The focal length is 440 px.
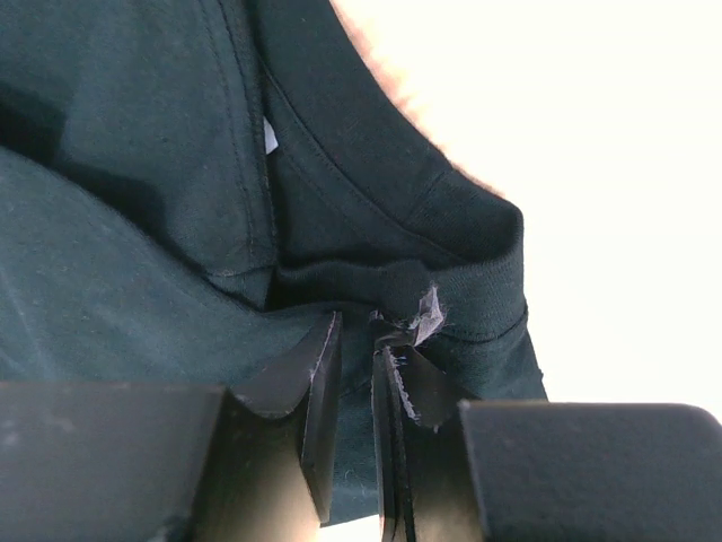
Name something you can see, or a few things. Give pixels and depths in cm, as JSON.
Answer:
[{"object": "bunched black cloth", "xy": [114, 282], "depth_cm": 15.6}, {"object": "small white label", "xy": [271, 138], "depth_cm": 13.3}]

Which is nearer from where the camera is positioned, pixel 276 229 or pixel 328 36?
pixel 328 36

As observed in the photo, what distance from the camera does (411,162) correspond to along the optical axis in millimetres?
131

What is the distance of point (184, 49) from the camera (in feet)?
0.39

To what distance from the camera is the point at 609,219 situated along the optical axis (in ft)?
0.41

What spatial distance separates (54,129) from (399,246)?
0.12m

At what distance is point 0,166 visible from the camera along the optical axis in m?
0.14

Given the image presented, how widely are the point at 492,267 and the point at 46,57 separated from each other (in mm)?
145

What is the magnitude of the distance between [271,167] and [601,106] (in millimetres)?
94

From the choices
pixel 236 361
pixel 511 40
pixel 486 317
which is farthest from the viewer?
pixel 236 361

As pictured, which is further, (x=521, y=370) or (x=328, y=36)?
(x=521, y=370)

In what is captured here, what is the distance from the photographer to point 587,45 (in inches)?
4.25

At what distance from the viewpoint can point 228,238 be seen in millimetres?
138

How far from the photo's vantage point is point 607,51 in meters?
0.11

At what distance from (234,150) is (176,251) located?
0.04 m

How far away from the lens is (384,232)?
139 mm

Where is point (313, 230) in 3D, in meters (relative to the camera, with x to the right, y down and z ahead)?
(-0.016, -0.013, 0.140)

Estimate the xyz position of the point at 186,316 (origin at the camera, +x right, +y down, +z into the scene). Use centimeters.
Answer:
(-6.1, 1.6, 15.4)
